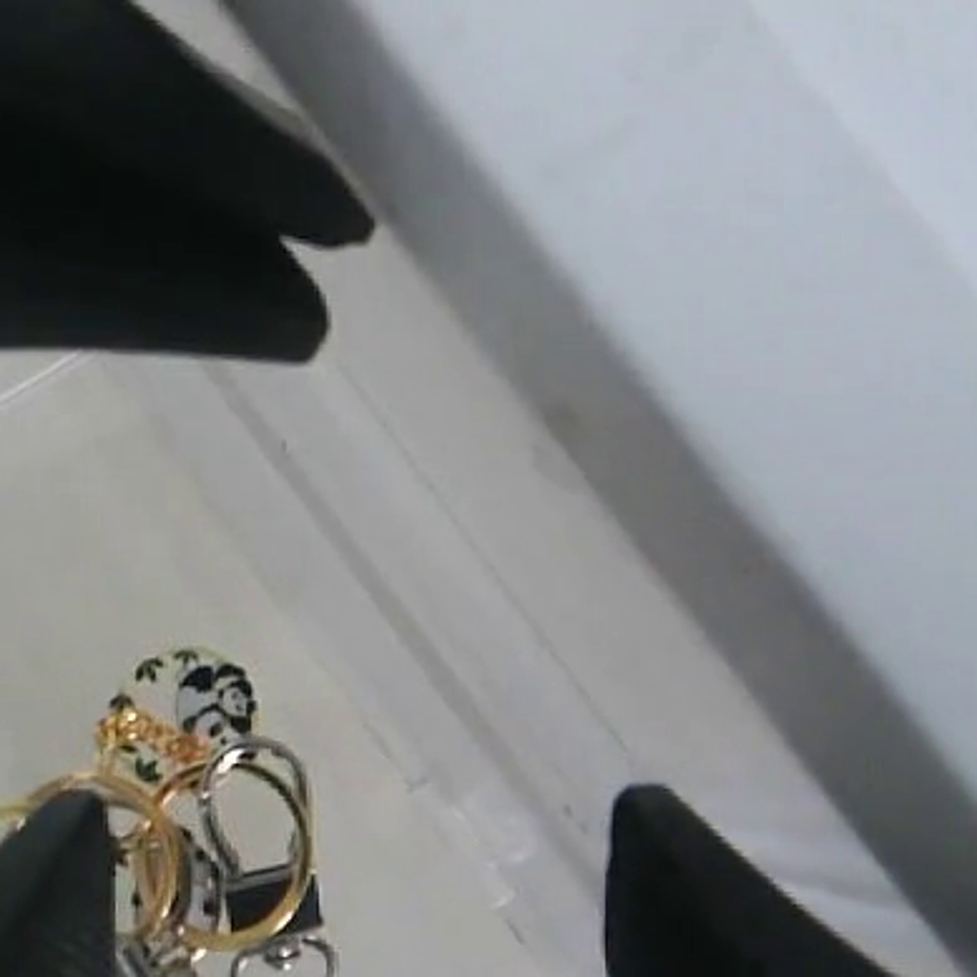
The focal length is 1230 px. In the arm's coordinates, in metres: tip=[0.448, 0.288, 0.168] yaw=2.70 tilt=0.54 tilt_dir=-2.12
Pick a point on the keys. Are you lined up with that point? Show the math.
Keys: pixel (169, 850)
Spot straight below the gripper: (330, 829)
Error right in the picture ~ -0.026 m
Error up in the picture ~ -0.003 m
Picture right, in the arm's axes = (cos(yaw), sin(yaw)) = (cos(2.70), sin(2.70)) = (-0.904, 0.427)
Picture up, in the arm's axes = (-sin(yaw), cos(yaw)) = (-0.427, -0.904)
Move = error right * picture right + error up * picture up = -0.026 * (-0.904, 0.427) + (-0.003) * (-0.427, -0.904) = (0.025, -0.008) m
Goal = tip + move = (0.448, 0.288) + (0.025, -0.008) = (0.473, 0.280) m
Length of the move = sqrt(0.025**2 + (-0.008)**2) = 0.026 m
Lined up (within 0.02 m)? 0.026 >= 0.02, so no
